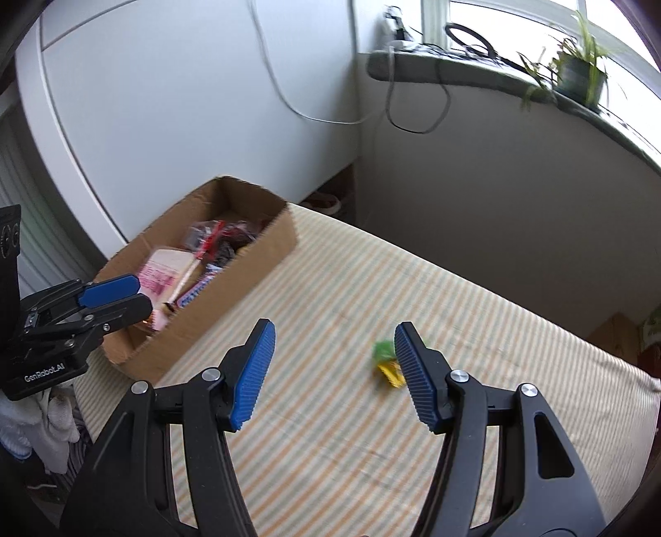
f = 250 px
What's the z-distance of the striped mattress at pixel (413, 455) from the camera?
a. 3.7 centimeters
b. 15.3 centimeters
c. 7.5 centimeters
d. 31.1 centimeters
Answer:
b. 15.3 centimeters
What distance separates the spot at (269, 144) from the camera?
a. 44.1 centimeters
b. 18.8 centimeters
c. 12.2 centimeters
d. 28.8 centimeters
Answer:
a. 44.1 centimeters
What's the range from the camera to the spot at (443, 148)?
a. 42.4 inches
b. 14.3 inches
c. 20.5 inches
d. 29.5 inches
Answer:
c. 20.5 inches
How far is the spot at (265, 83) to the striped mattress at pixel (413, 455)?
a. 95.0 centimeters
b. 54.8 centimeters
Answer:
b. 54.8 centimeters
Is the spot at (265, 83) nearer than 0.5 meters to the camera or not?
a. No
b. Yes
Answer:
b. Yes
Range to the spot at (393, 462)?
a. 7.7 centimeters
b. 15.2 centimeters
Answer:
b. 15.2 centimeters
